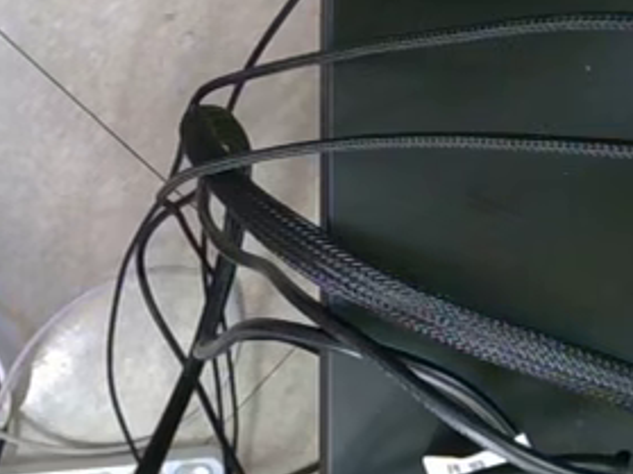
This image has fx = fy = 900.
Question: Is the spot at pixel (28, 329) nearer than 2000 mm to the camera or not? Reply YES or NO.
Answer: YES

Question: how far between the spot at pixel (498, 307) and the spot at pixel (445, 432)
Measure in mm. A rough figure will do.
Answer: 47

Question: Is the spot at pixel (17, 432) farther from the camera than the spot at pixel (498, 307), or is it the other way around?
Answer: spot at pixel (17, 432)

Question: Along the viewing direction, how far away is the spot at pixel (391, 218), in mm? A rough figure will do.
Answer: 312

